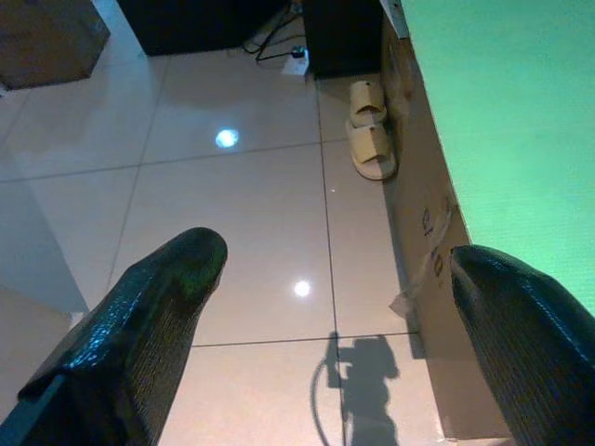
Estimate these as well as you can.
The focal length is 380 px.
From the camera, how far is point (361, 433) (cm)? Looks like 68.2 cm.
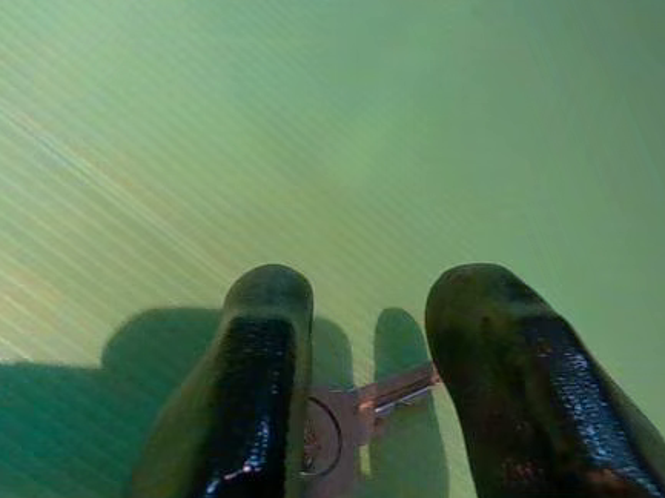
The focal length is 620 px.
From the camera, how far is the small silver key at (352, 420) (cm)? Looks like 11.9 cm.
